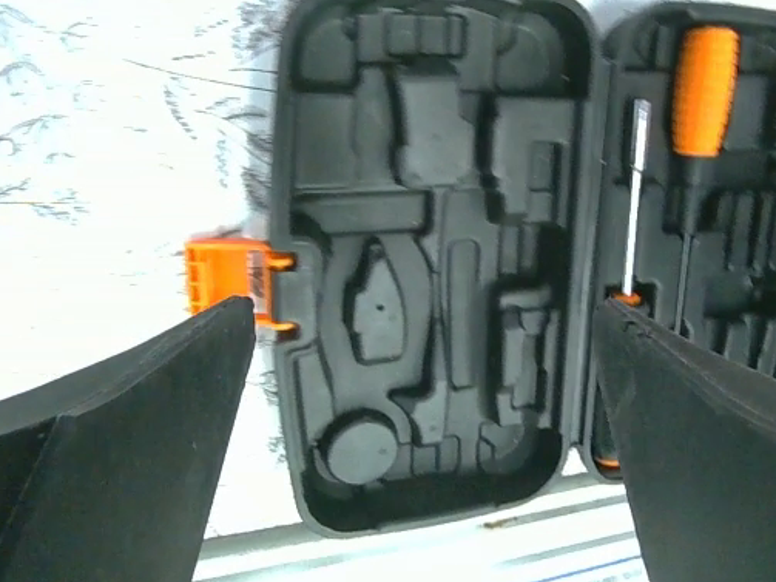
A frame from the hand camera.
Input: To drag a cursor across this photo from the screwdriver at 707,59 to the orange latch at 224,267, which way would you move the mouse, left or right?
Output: left
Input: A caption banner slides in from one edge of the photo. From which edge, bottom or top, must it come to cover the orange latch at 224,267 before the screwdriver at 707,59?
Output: bottom
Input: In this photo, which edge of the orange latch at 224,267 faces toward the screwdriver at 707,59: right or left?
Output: right
